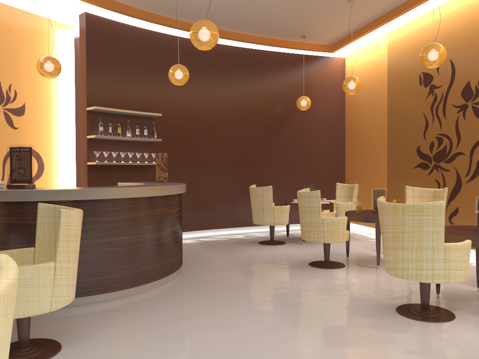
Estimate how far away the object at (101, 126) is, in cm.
665.5
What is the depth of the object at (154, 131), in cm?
737.6
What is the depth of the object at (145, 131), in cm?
725.8
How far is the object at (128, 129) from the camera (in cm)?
704.2
